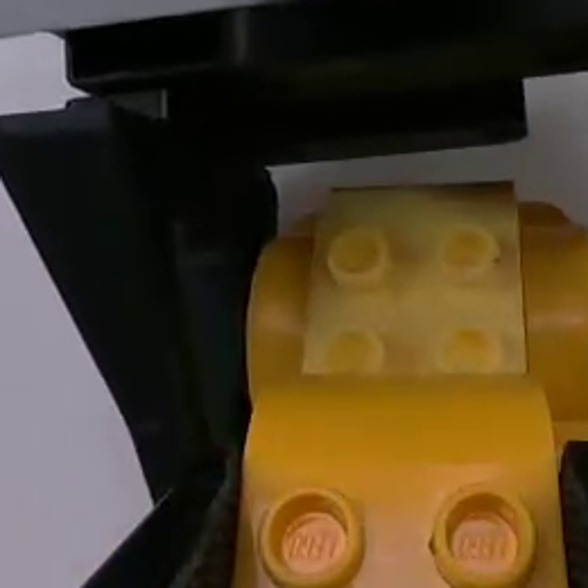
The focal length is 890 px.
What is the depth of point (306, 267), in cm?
12.1
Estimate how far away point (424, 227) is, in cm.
11.5
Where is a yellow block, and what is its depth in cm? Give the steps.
Position in the image: (399, 555)
Edge pixels: (240, 539), (561, 539)
Apparent span = 561 - 240 = 321 px
Real span ≈ 3.0 cm
Depth = focal length * real span / apparent span = 890 * 3.0 / 321 = 8.3 cm
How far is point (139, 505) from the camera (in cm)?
15.6
